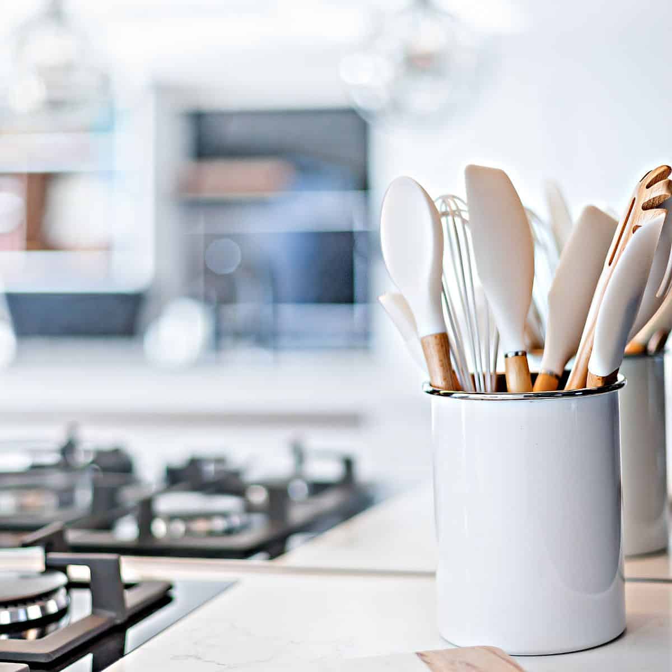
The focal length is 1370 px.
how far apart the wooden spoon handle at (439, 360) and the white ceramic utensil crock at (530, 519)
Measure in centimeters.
11.8cm.

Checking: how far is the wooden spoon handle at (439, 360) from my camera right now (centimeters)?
88.1cm.

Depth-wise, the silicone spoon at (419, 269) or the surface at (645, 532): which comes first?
The silicone spoon at (419, 269).

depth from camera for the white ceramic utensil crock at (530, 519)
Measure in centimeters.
84.0cm.

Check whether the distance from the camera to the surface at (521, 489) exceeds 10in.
Yep.

